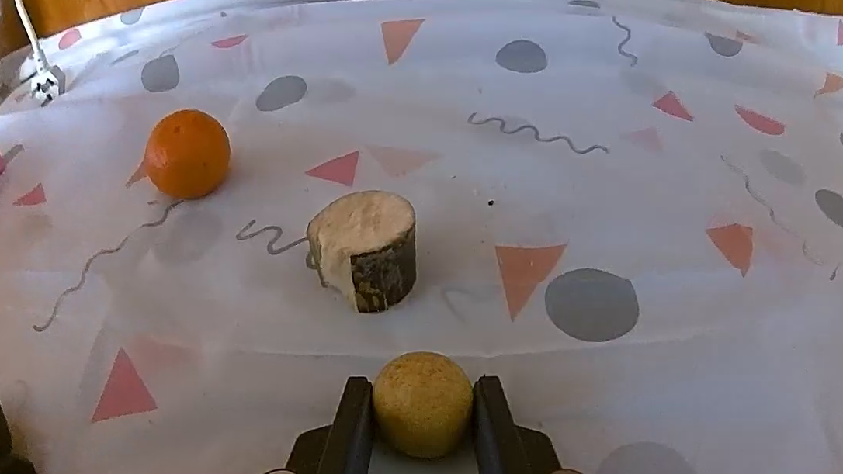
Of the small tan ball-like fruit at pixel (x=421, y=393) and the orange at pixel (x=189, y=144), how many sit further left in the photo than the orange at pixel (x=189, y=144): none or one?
None.
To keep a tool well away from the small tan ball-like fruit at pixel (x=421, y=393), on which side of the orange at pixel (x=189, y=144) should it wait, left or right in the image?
Left.
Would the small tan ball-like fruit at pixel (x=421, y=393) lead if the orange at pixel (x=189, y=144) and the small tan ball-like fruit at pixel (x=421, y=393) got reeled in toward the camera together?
Yes.
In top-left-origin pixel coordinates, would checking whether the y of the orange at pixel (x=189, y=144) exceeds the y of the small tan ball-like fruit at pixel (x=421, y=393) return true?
No.
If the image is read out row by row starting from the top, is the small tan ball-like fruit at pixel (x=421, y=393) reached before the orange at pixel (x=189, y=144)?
No.
